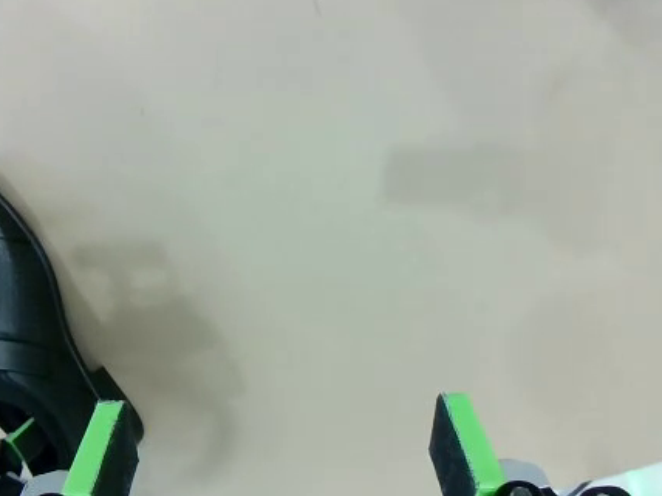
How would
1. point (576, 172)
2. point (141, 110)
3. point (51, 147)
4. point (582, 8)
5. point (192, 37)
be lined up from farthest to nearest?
point (51, 147)
point (141, 110)
point (192, 37)
point (576, 172)
point (582, 8)

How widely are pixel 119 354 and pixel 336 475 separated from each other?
0.191 metres

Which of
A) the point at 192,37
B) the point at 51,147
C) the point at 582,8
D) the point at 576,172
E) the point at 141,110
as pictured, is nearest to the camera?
the point at 582,8

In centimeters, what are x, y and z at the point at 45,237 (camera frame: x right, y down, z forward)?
(-21.9, -0.9, 39.4)

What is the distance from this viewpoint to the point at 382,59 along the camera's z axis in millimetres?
297

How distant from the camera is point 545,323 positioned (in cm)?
32.0

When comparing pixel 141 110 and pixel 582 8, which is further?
pixel 141 110

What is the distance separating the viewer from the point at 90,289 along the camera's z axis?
39.8 cm

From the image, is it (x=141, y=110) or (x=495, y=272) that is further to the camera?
(x=141, y=110)

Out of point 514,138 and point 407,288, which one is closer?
point 514,138

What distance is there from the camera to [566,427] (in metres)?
0.338

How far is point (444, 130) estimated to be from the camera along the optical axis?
0.987ft

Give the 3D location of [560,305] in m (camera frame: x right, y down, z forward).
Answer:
(0.137, 0.033, 0.315)

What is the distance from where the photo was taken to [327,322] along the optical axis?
0.356m

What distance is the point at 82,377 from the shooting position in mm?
384

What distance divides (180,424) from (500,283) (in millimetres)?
267

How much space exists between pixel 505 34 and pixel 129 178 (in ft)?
0.830

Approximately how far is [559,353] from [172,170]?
0.270 meters

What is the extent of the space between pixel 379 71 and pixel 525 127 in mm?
85

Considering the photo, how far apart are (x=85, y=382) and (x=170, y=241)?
5.18 inches

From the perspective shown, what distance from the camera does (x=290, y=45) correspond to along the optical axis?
306 millimetres

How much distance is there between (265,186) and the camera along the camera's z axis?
0.337 metres

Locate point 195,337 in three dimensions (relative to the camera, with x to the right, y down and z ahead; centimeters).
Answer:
(-9.5, 6.4, 38.6)
